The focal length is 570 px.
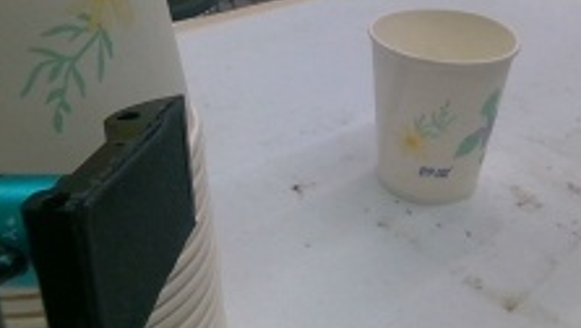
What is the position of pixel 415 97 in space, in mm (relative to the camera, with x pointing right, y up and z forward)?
(55, 29, 245)

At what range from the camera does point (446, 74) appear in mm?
232

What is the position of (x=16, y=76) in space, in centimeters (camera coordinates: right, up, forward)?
(-4.9, 1.6, 10.6)

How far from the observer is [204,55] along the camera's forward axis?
0.445m

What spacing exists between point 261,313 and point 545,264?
125mm

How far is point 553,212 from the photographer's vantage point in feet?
0.891

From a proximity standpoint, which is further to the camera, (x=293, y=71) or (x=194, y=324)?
(x=293, y=71)

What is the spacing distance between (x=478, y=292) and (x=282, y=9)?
0.379 meters

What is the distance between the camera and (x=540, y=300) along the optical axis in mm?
225

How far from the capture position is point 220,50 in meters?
0.454

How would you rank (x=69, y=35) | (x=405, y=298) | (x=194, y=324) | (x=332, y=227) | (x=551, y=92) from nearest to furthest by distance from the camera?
(x=69, y=35) < (x=194, y=324) < (x=405, y=298) < (x=332, y=227) < (x=551, y=92)

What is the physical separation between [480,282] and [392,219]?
5.3cm

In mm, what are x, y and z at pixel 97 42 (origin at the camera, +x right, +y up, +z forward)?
(-37, 23, 111)

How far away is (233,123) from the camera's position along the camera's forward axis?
0.355 meters

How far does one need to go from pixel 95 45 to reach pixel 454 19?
21.9 cm

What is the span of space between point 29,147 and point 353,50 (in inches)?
14.36

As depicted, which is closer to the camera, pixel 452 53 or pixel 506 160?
pixel 452 53

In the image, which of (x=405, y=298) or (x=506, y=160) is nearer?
(x=405, y=298)

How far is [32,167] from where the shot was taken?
4.51 inches

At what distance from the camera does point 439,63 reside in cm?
22.9

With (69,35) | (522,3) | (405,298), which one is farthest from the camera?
(522,3)

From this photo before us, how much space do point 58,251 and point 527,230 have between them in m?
0.238

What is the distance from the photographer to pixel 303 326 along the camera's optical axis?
0.728 feet
